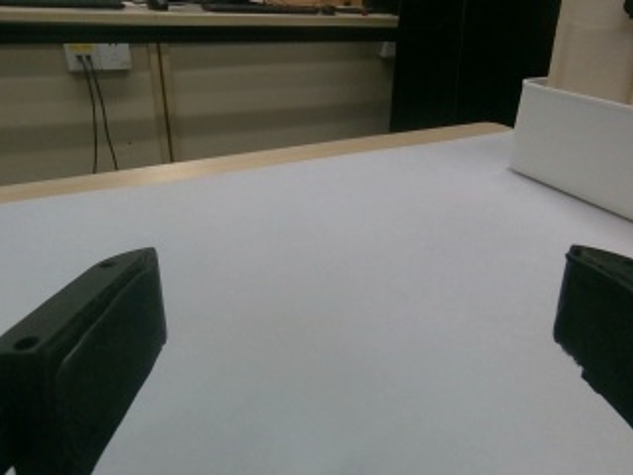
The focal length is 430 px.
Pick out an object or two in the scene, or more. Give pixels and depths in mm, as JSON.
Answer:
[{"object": "bin", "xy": [630, 163], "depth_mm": 364}, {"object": "board", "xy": [600, 50], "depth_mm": 405}]

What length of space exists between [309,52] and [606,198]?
141.0 cm

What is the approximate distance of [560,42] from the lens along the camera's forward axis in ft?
1.393

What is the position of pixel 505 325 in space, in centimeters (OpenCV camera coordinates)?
(11.3, 5.3, 25.6)

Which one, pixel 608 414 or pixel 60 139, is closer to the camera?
pixel 608 414

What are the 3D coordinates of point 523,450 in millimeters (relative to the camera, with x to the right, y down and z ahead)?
(90, 92, 185)

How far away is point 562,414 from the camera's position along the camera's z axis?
20.2 cm

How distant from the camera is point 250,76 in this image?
152.3 centimetres

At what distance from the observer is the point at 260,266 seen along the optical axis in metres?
0.296

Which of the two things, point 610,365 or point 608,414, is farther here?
point 608,414

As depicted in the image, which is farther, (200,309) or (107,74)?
(107,74)

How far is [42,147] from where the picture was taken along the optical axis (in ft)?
4.124

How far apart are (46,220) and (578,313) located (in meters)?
0.356

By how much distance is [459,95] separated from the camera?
1.426m

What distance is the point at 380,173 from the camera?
0.449m

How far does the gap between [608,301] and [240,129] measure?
1613 millimetres

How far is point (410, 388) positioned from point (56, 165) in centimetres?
140.1

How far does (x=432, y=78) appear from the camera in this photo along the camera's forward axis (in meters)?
1.388
